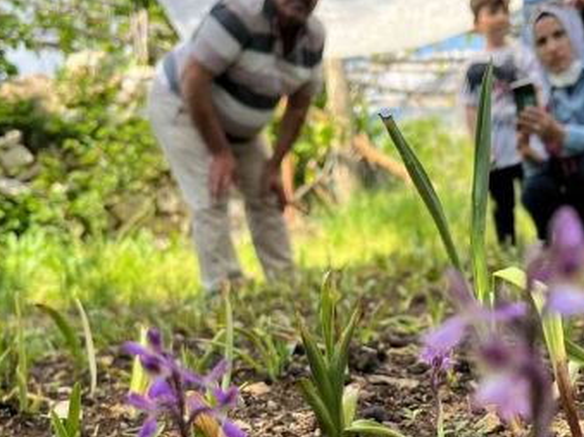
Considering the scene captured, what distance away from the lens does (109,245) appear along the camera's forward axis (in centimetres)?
652

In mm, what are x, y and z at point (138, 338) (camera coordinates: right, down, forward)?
(-362, 283, 2624)

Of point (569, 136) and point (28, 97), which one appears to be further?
point (28, 97)

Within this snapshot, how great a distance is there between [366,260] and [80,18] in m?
5.29

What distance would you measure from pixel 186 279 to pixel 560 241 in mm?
4410

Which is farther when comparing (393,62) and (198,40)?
(393,62)

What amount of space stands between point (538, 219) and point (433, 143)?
5.30 metres

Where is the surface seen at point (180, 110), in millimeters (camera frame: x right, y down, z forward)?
(-424, -407, 4237)

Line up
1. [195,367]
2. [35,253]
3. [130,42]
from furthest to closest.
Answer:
1. [130,42]
2. [35,253]
3. [195,367]

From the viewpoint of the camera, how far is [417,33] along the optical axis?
589 cm

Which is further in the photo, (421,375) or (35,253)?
(35,253)

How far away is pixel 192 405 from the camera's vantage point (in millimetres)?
1533

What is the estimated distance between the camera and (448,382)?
1938 mm

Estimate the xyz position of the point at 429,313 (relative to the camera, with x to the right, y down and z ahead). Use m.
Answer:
(0.33, 0.23, 2.64)

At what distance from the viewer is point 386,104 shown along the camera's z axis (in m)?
11.9

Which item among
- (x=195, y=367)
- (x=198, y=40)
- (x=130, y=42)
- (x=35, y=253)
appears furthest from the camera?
(x=130, y=42)

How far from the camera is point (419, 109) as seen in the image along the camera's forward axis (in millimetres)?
11714

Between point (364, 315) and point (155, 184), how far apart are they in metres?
5.13

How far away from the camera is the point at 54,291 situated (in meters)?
4.70

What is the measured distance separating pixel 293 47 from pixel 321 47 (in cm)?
17

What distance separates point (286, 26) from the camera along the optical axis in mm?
3867

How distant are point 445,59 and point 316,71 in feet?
22.1

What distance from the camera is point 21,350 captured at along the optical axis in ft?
6.73
